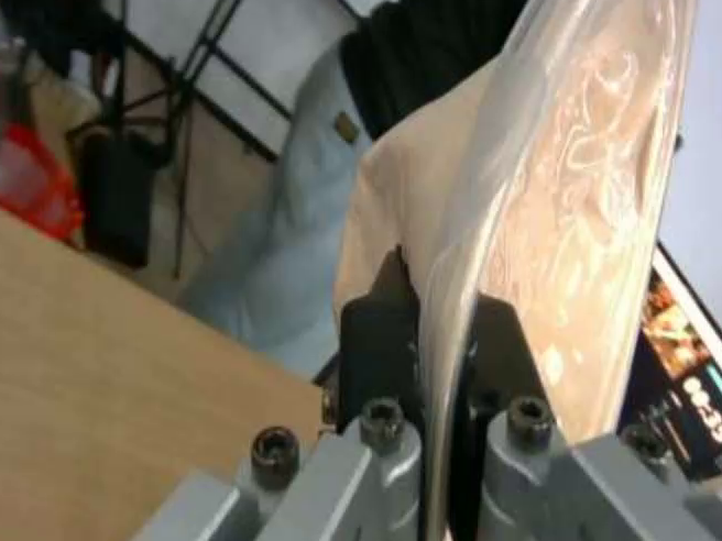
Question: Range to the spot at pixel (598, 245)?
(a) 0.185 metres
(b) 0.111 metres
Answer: (a) 0.185 metres

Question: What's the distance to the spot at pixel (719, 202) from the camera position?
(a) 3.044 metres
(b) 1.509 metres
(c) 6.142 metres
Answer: (a) 3.044 metres

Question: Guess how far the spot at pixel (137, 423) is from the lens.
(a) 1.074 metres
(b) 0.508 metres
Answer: (b) 0.508 metres

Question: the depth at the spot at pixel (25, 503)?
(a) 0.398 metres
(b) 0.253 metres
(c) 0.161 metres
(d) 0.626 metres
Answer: (a) 0.398 metres

